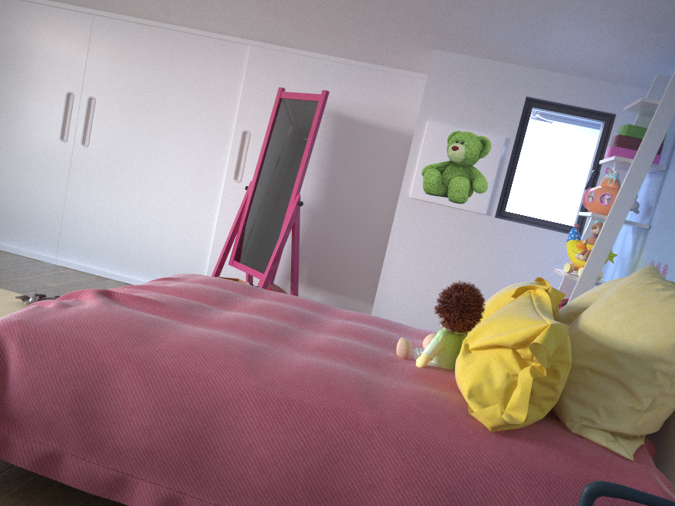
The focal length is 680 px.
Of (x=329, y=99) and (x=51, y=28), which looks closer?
(x=329, y=99)

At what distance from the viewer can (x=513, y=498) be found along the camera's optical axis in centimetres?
163

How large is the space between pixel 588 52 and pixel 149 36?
279cm

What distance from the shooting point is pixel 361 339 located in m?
2.49

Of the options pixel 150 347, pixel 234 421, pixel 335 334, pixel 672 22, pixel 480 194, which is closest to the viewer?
pixel 234 421

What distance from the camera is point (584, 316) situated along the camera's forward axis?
216cm

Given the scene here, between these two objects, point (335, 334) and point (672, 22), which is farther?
point (672, 22)

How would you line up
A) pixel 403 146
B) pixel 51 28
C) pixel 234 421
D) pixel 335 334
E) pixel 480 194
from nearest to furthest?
pixel 234 421 < pixel 335 334 < pixel 480 194 < pixel 403 146 < pixel 51 28

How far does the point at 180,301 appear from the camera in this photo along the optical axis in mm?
2419

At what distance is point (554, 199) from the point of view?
154 inches

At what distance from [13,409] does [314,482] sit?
2.74 ft

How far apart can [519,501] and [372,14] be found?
9.22 ft

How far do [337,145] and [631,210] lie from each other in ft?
6.25

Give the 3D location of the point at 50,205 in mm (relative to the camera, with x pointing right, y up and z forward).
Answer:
(-2029, 335, 4813)

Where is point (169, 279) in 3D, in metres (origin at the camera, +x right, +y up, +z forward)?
(-0.74, -0.12, 2.97)

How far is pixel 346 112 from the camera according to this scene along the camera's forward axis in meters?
4.39

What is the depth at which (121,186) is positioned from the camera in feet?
15.5

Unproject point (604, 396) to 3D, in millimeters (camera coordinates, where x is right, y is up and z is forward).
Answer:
(745, -400, 1881)

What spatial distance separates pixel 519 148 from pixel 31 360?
115 inches

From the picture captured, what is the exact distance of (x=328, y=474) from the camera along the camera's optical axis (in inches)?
65.8

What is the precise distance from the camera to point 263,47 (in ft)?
14.6

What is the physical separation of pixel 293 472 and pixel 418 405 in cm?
41

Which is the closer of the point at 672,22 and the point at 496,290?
the point at 672,22
